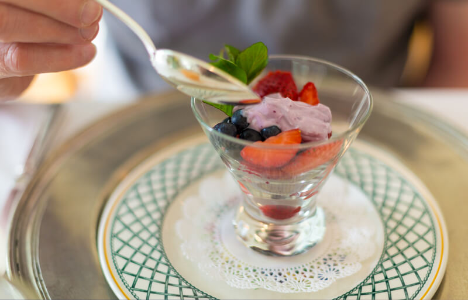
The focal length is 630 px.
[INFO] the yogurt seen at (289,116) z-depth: 13.3 inches.
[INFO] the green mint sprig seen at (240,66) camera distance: 14.4 inches.
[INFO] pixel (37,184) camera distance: 16.2 inches.
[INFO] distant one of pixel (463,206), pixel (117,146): Pixel (117,146).
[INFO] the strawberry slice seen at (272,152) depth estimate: 12.5 inches.
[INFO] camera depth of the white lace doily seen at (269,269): 13.8 inches.
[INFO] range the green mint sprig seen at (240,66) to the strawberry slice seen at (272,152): 2.8 inches.
